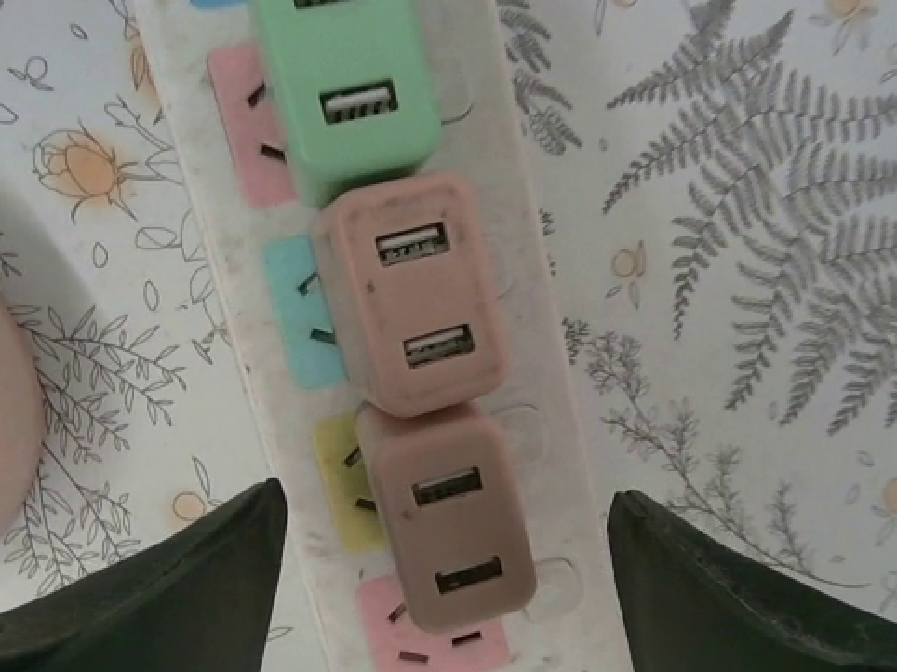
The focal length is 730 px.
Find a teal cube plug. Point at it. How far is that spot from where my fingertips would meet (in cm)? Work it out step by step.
Where the fingertips would meet: at (445, 502), depth ≈ 14.9 cm
Teal cube plug: at (352, 90), depth ≈ 12.0 cm
Ahead = object depth − fingertip depth = 12.0 − 14.9 = -2.9 cm
Right of the fingertips ≈ -1.5 cm
Down from the fingertips ≈ -7.1 cm
Straight-line distance = √(ahead² + right² + down²) = √((-2.9)² + (-1.5)² + (-7.1)²) = 7.8 cm
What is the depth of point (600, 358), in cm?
21.5
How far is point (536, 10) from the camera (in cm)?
19.5
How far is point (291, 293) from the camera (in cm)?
16.7
